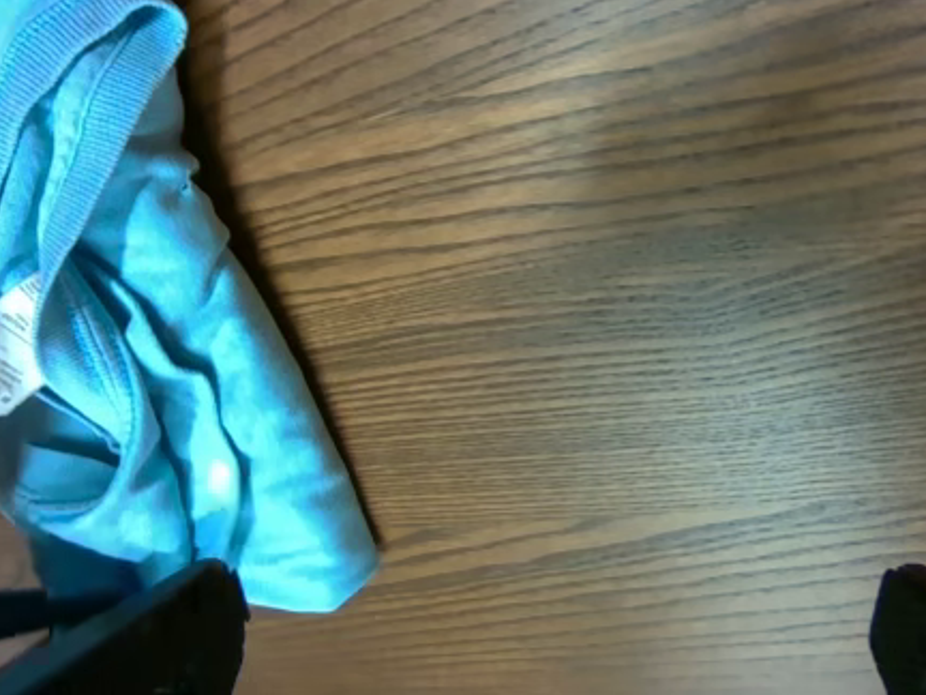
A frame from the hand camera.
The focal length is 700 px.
* **L/R of the shirt at (114, 329) w.r.t. gripper:** Left
* **the shirt at (114, 329) approach depth from the fingertips:** 129 mm
